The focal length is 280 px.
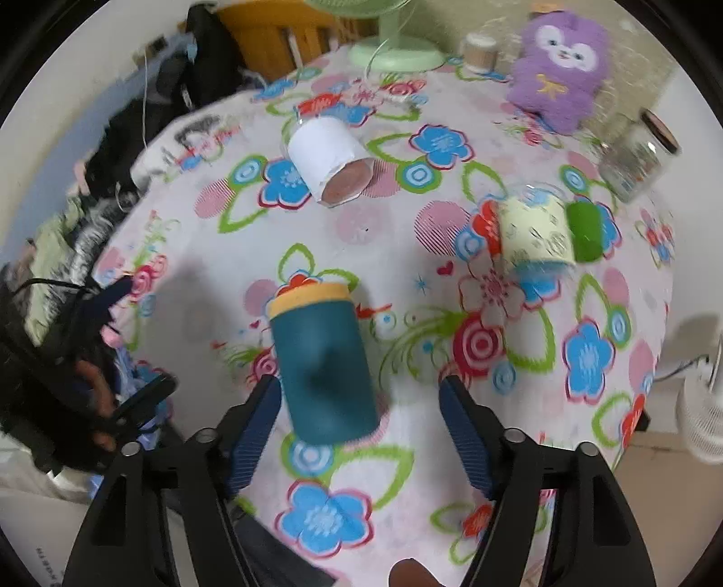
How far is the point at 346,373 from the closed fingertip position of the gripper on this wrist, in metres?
0.046

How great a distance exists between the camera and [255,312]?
245 millimetres

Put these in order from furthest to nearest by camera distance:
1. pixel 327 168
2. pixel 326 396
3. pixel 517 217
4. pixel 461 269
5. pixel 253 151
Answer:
pixel 253 151
pixel 461 269
pixel 327 168
pixel 517 217
pixel 326 396

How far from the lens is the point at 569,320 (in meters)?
0.215

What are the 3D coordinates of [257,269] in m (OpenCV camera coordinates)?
(-0.100, -0.038, 0.256)

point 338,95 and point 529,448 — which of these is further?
point 338,95

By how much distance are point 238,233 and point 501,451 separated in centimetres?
29.2

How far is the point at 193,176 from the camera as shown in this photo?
304mm

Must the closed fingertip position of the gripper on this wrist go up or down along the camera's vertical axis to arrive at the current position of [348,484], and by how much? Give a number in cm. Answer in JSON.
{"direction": "down", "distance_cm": 11.2}

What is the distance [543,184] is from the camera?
254 millimetres

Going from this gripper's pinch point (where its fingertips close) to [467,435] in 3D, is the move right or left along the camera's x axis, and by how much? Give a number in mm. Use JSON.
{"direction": "right", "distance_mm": 33}

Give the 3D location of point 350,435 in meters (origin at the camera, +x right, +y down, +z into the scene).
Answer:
(-0.006, 0.083, 0.168)

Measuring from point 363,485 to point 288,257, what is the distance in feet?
0.709

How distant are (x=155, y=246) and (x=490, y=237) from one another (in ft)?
1.283

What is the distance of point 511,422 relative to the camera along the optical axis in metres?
0.200

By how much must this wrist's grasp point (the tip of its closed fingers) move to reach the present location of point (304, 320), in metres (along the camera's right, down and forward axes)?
(-0.036, -0.029, 0.045)

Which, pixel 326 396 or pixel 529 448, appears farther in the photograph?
pixel 326 396

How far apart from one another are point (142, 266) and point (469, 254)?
1.264ft

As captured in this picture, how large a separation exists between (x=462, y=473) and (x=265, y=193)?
0.341 m

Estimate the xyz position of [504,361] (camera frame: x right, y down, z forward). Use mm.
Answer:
(124, 46, 214)

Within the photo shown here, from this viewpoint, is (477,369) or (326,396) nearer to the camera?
(326,396)

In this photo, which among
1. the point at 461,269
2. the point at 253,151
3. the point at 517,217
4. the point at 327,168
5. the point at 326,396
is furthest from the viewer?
the point at 253,151

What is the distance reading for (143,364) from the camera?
0.243m

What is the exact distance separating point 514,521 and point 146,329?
1.162ft

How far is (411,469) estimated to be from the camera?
20.0cm

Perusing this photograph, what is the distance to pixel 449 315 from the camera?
22.8 cm

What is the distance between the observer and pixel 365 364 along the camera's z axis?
7.38 inches
